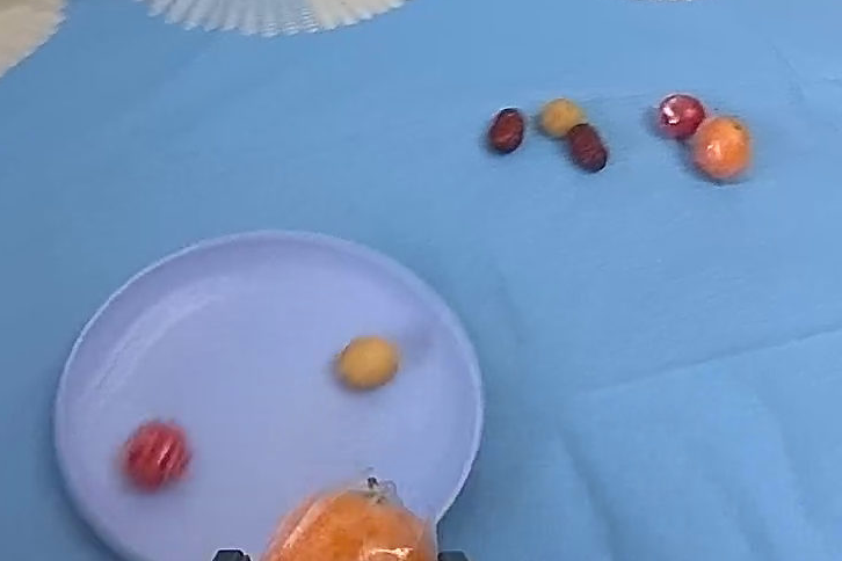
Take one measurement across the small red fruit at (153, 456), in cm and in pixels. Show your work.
Physical size ≈ 3.2 cm
Opposite edges: (121, 467), (187, 445)
Size in the image = √((187 − 121)² + (467 − 445)²) = 70 px
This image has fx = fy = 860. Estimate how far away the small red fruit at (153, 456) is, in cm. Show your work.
Distance = focal length × physical size ÷ size in the image = 860 × 3.2 ÷ 70 = 39.3 cm
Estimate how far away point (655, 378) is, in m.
0.436
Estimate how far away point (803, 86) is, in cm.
57.9
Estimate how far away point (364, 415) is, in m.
0.414
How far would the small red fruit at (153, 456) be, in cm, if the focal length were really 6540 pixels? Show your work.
Distance = focal length × physical size ÷ size in the image = 6540 × 3.2 ÷ 70 = 299.0 cm
